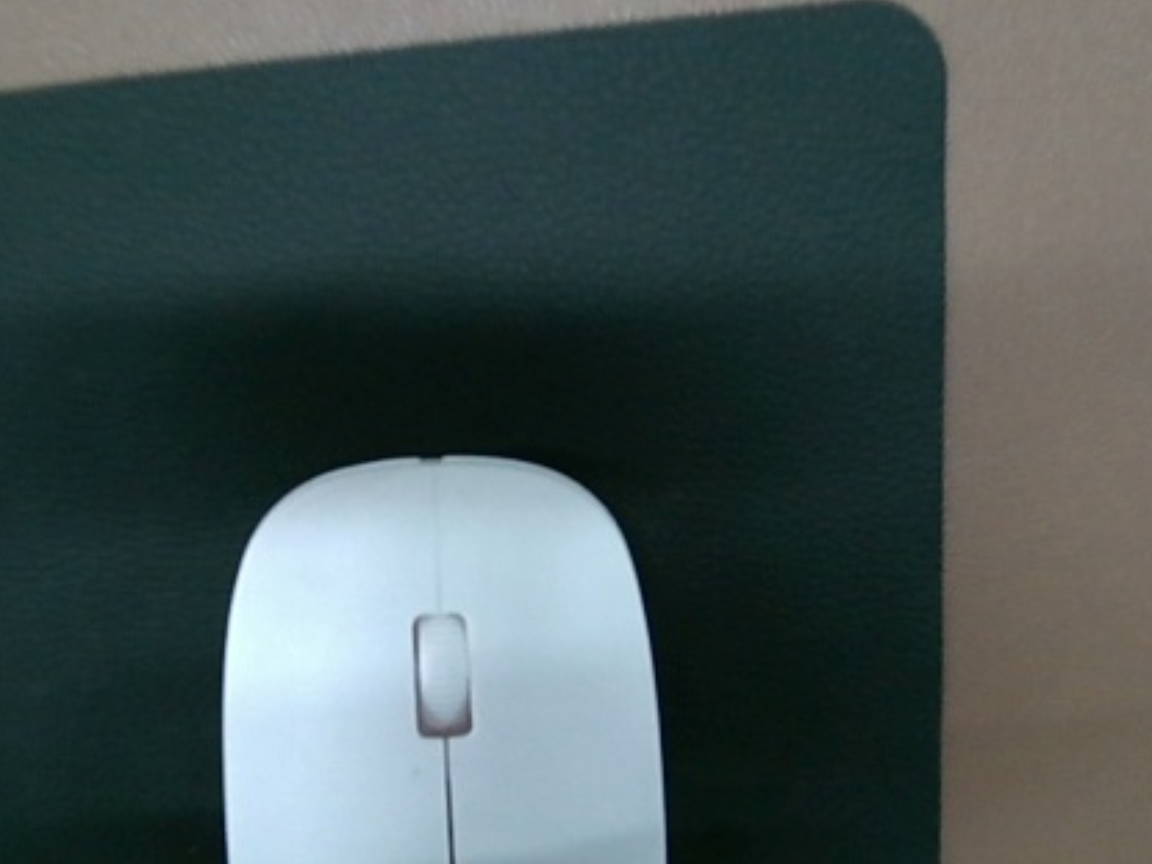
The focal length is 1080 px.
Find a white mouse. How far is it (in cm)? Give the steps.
Pixel: (445, 779)
Endpoints: (226, 820), (662, 820)
Apparent size = 662 - 226 = 436 px
Real size: about 5.6 cm
Distance = focal length * real size / apparent size = 1080 * 5.6 / 436 = 13.9 cm
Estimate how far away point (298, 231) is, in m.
0.140
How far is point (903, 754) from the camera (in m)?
0.168
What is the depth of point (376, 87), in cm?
13.6
